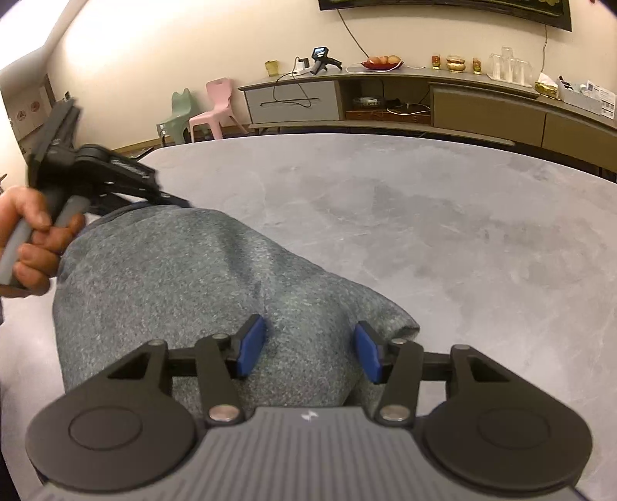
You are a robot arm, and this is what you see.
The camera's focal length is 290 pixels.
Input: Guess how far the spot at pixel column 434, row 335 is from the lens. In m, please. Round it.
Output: Its depth is about 0.18 m.
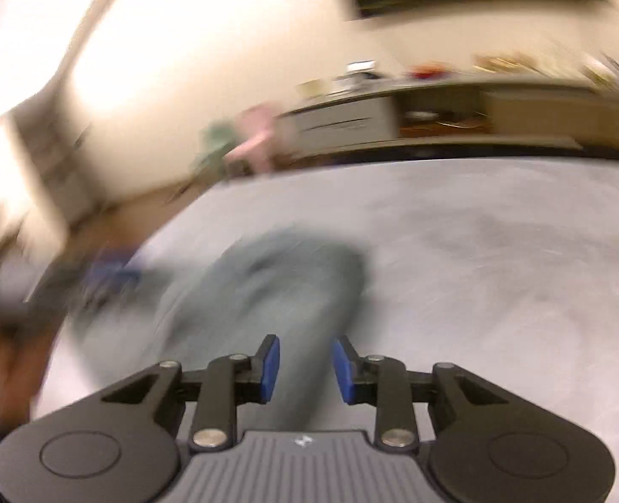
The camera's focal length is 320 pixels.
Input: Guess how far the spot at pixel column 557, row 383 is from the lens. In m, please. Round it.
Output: Its depth is about 0.11 m.
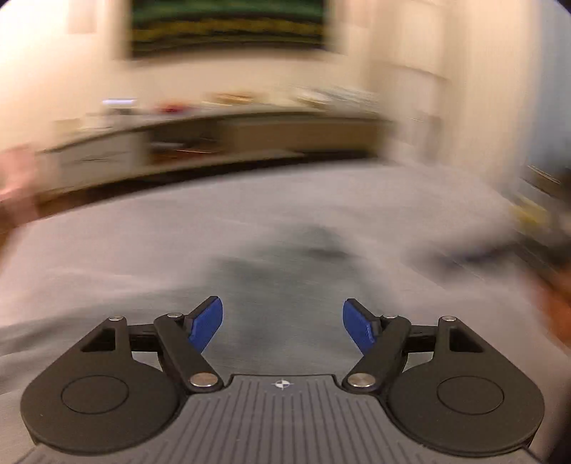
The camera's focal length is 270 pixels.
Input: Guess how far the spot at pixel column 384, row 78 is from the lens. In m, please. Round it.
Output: Its depth is about 1.69 m.
